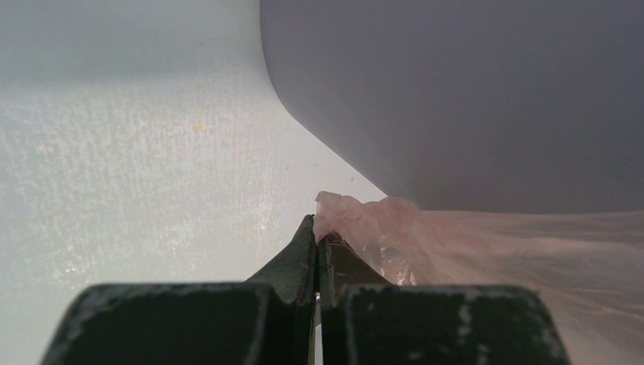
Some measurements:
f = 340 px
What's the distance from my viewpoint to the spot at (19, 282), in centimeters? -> about 15.5 centimeters
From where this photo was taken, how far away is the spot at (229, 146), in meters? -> about 0.198 meters
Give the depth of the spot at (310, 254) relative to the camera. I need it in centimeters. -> about 10.0 centimeters
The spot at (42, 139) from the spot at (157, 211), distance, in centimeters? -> about 6.8 centimeters
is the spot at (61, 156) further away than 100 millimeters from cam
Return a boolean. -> true
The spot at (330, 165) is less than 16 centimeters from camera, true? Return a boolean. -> false
